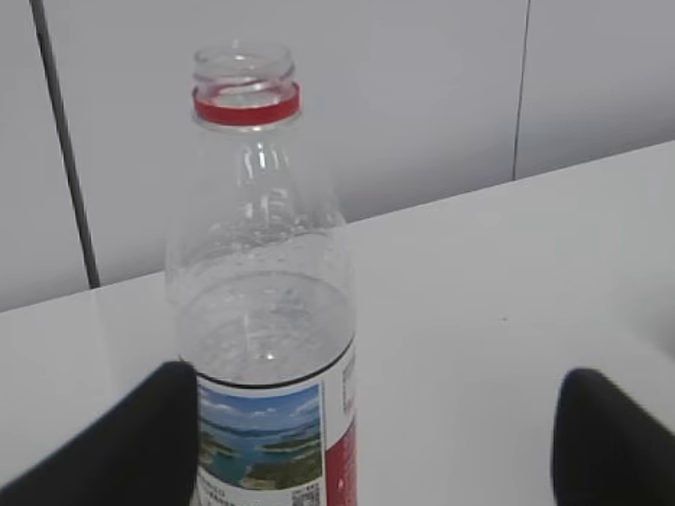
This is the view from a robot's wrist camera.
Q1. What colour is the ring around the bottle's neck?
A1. Red.

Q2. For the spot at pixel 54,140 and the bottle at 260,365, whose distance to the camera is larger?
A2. spot at pixel 54,140

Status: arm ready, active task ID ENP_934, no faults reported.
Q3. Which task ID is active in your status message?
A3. The active task ID is ENP_934.

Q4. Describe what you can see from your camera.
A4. An open plastic bottle with a printed label stands on a white surface, with a pale panelled wall behind it. Dark, blurry gripper fingers show at the lower left and lower right. Part of a blurry grey object is just visible at the right edge.

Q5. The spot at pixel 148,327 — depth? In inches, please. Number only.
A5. 18.6

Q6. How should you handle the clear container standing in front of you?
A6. Grip it gently around the body and keep it upright, since it is open at the top and the thin plastic could be squeezed out of shape.

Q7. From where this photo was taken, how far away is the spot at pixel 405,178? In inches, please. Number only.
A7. 24.4

